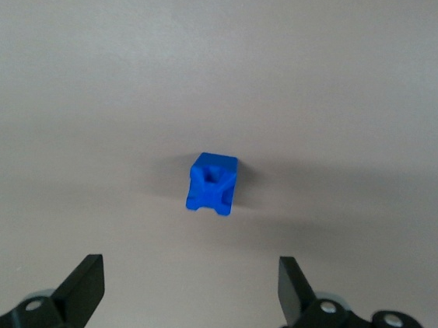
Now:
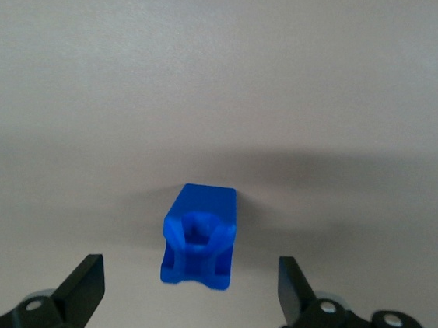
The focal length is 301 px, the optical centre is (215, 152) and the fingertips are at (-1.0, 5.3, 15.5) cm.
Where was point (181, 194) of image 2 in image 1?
[200, 157]
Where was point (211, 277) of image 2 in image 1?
[218, 205]
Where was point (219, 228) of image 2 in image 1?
[225, 174]
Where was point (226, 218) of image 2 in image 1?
[230, 169]
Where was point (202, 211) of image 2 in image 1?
[214, 165]
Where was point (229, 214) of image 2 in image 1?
[232, 168]
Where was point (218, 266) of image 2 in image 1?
[223, 198]
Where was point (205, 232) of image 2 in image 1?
[216, 178]
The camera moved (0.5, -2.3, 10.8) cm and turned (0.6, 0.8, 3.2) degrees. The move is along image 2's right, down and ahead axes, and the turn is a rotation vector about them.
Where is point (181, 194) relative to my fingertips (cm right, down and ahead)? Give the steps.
Match in image 1: (200, 157)
Lens distortion: small
Corrected for the turn = (200, 157) rotated by (-0.6, -0.8, -3.2) degrees = (196, 161)
Shift in y = 161 - 194 = -33 px
Pixels from centre = 161 - 152 = 9 px
Depth = (focal length · move down - pixels from centre · move ahead) / shift = (301 · (-2.3) - 9 · 10.8) / (-33) = (-692.3 - 97.2) / (-33) = -789.5 / (-33) = 23.9 cm
Right of the camera = (x - centre x) · depth / focal length = (181 - 215) · 23.9 / 301 = -2.7 cm
Down from the camera = (y - centre y) · depth / focal length = (194 - 152) · 23.9 / 301 = 3.3 cm
Offset = (right, down, depth) - fingertips = (-2.7, 3.3, 23.9) - (-1.0, 5.3, 15.5) = (-1.7, -2.0, 8.4) cm
Between the fingers? no
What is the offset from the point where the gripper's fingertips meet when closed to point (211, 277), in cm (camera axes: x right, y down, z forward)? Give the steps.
Match in image 1: (218, 205)
Lens distortion: small
Corrected for the turn = (218, 205) rotated by (-0.6, -0.8, -3.2) degrees = (217, 208)
Shift in y = 208 - 277 = -69 px
Pixels from centre = 208 - 152 = 56 px
Depth = (focal length · move down - pixels from centre · move ahead) / shift = (301 · (-2.3) - 56 · 10.8) / (-69) = (-692.3 - 604.8) / (-69) = -1297.1 / (-69) = 18.8 cm
Right of the camera = (x - centre x) · depth / focal length = (211 - 215) · 18.8 / 301 = -0.2 cm
Down from the camera = (y - centre y) · depth / focal length = (277 - 152) · 18.8 / 301 = 7.8 cm
Offset = (right, down, depth) - fingertips = (-0.2, 7.8, 18.8) - (-1.0, 5.3, 15.5) = (0.8, 2.5, 3.3) cm
Between the fingers? no
